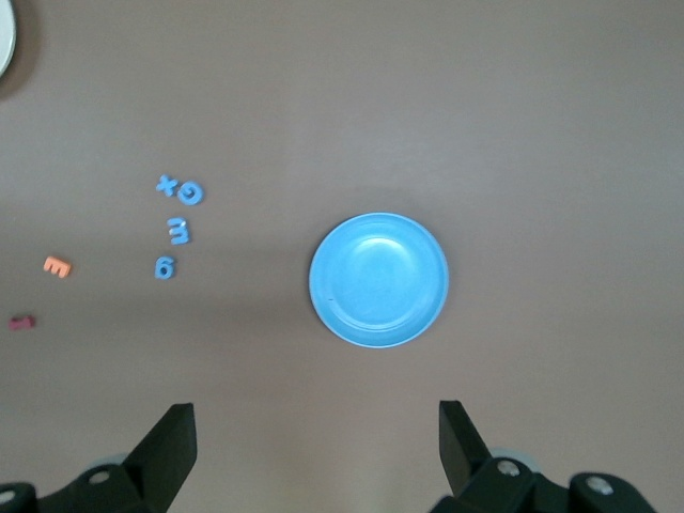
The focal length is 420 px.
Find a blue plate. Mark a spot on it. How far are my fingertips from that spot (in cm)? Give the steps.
Where the fingertips would meet: pixel (317, 408), depth ≈ 16.4 cm
Blue plate: pixel (378, 277), depth ≈ 61.2 cm
Ahead = object depth - fingertip depth = 61.2 - 16.4 = 44.8 cm
Right of the fingertips ≈ 6.2 cm
Down from the fingertips ≈ -3.2 cm
Distance = √(ahead² + right² + down²) = √(44.8² + 6.2² + (-3.2)²) = 45.3 cm
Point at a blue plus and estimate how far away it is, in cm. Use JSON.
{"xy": [167, 184], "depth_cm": 59.0}
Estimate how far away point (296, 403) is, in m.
0.642
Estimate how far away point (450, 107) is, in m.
0.582
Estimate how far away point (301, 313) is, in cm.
62.3
